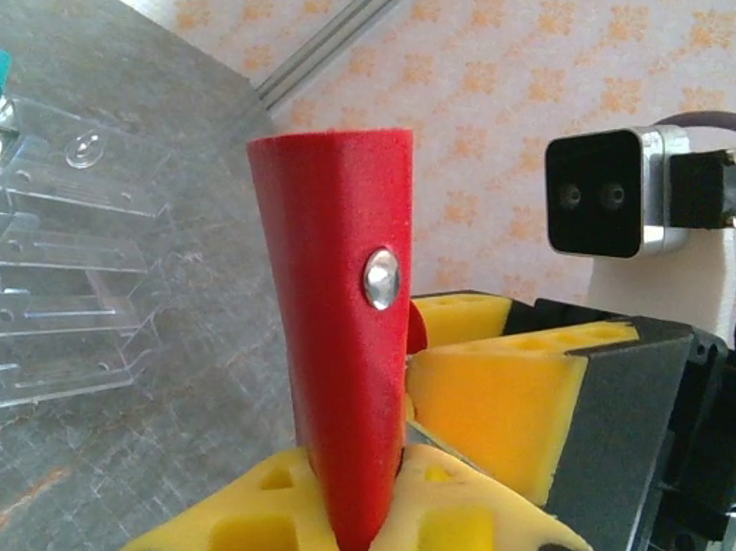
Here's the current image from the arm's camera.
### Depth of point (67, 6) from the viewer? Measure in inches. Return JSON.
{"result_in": 21.0}

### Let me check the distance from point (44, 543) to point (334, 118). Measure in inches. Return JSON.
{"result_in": 29.9}

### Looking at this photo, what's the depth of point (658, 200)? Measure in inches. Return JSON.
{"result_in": 6.9}

